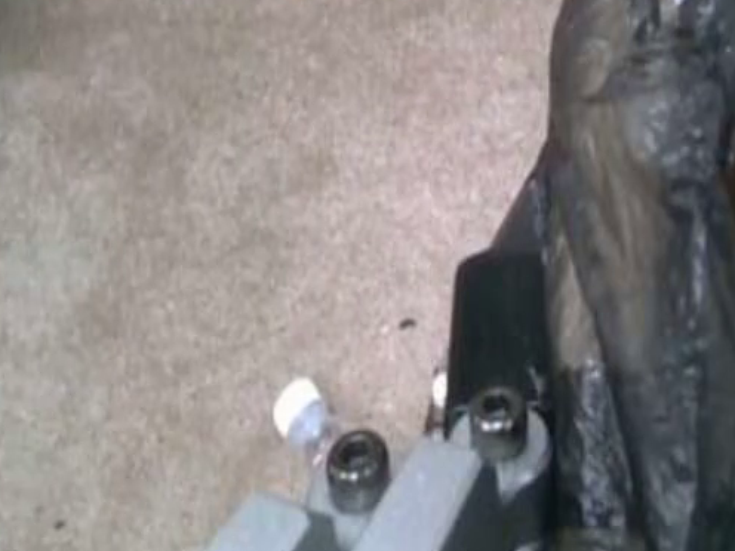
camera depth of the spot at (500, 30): 79.1 cm
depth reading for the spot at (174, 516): 58.2 cm
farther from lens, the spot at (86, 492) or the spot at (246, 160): the spot at (246, 160)
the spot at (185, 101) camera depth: 78.5 cm
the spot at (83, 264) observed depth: 69.9 cm
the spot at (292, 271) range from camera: 66.9 cm
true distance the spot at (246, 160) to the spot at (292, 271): 11.9 cm
